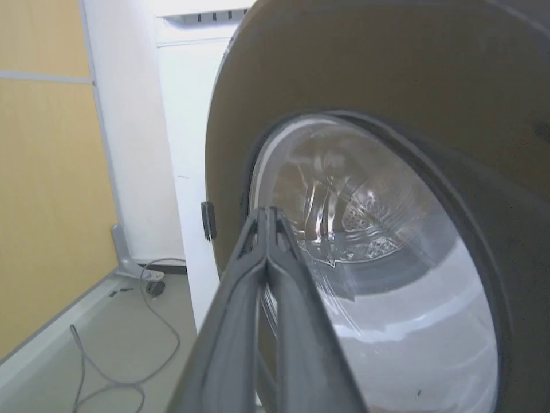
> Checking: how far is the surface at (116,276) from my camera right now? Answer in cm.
110.4 cm
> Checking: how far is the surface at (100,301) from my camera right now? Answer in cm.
101.7 cm
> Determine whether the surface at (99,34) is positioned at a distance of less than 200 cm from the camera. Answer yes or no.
Yes
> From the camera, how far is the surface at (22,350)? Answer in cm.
74.2 cm
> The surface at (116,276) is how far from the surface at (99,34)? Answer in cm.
87.4 cm
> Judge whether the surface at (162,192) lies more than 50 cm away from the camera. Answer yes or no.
Yes
